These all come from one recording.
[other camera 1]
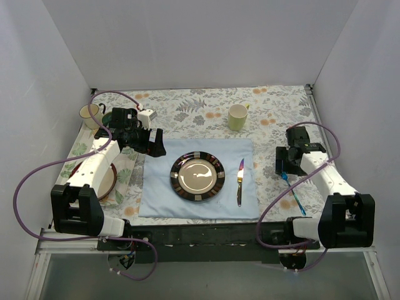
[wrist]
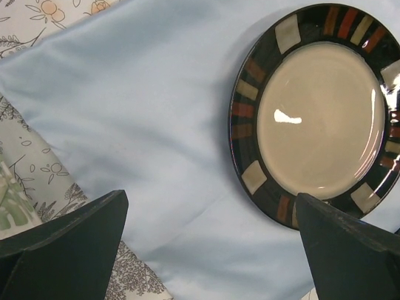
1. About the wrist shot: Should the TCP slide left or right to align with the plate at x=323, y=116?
Right.
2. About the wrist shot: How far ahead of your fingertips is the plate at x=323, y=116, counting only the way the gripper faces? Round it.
15 cm.
